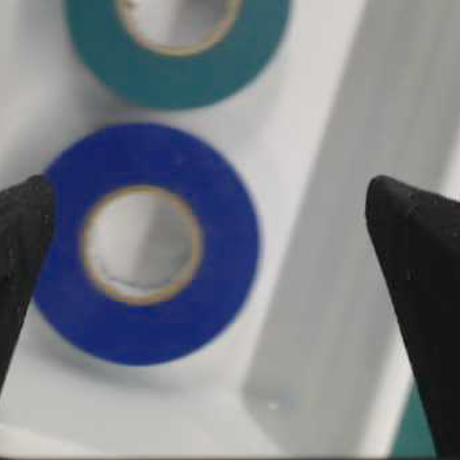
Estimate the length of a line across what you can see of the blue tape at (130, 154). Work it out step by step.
True size ≈ 7.2 cm
Edge pixels: (138, 364), (160, 126)
Apparent size = √((160 − 138)² + (364 − 126)²) = 239 px
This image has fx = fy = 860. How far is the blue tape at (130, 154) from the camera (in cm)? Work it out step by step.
Distance = focal length × true size ÷ apparent size = 860 × 7.2 ÷ 239 = 25.9 cm
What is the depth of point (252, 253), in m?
0.262
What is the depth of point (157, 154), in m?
0.262
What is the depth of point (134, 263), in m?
0.283
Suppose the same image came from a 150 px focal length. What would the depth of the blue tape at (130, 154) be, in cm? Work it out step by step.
Distance = focal length × true size ÷ apparent size = 150 × 7.2 ÷ 239 = 4.5 cm
